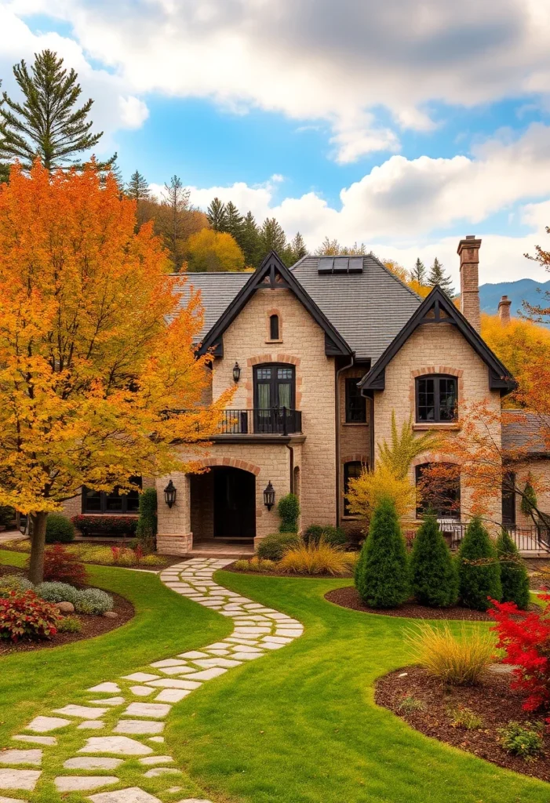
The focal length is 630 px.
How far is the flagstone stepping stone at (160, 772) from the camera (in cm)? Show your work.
Edge pixels: (144, 774), (180, 770)
Real span ~ 33.6 cm
Span in pixels = sqrt((180 - 144)**2 + (774 - 770)**2) = 36 px
Depth = focal length * real span / span in pixels = 630 * 33.6 / 36 = 588.0 cm
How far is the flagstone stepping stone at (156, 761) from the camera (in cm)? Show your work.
Edge pixels: (138, 762), (173, 759)
Real span ~ 33.4 cm
Span in pixels = sqrt((173 - 138)**2 + (762 - 759)**2) = 35 px
Depth = focal length * real span / span in pixels = 630 * 33.4 / 35 = 601.2 cm
